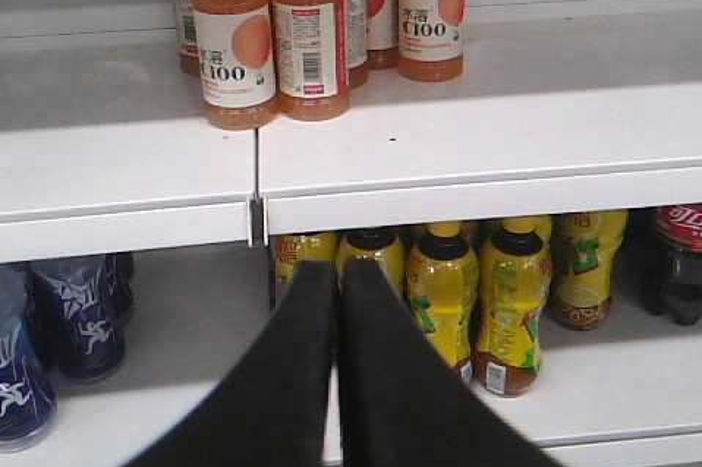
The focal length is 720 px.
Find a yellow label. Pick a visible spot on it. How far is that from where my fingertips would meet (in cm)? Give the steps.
Where the fingertips would meet: at (339, 313), depth ≈ 12.0 cm
Yellow label: at (513, 280), depth ≈ 66.4 cm
Ahead = object depth - fingertip depth = 66.4 - 12.0 = 54.4 cm
Right of the fingertips ≈ 16.0 cm
Down from the fingertips ≈ 10.5 cm
Total distance = sqrt(ahead^2 + right^2 + down^2) = sqrt(54.4^2 + 16.0^2 + 10.5^2) = 57.7 cm
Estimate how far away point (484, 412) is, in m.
0.08
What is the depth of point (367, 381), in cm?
8.1
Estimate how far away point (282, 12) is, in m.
0.59
